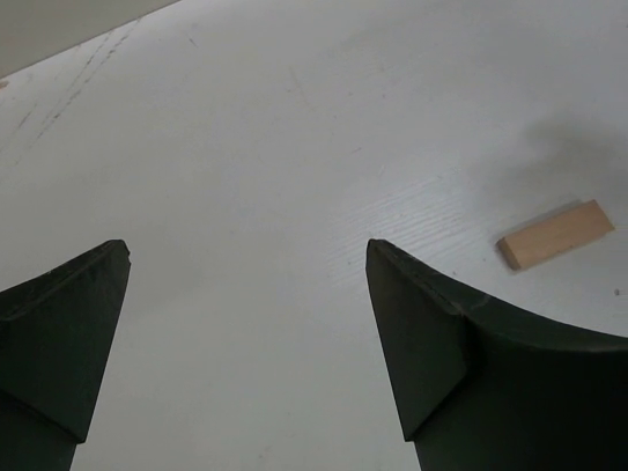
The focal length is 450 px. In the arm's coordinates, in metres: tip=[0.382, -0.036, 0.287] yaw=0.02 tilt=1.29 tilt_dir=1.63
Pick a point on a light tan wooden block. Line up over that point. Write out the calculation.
Light tan wooden block: at (583, 223)
Where the gripper would land: (297, 338)
Offset right in the picture ≈ 0.252 m
Offset up in the picture ≈ 0.088 m
Picture right, in the arm's axes = (cos(yaw), sin(yaw)) = (cos(0.02), sin(0.02)) = (1.000, 0.020)
Picture up, in the arm's axes = (-sin(yaw), cos(yaw)) = (-0.020, 1.000)
Move = offset right × picture right + offset up × picture up = 0.252 × (1.000, 0.020) + 0.088 × (-0.020, 1.000) = (0.250, 0.093) m
New position = tip + move = (0.382, -0.036) + (0.250, 0.093) = (0.632, 0.057) m
Distance to move = √(0.250² + 0.093²) = 0.267 m
Lined up already (within 0.02 m)? 0.267 ≥ 0.02, so no
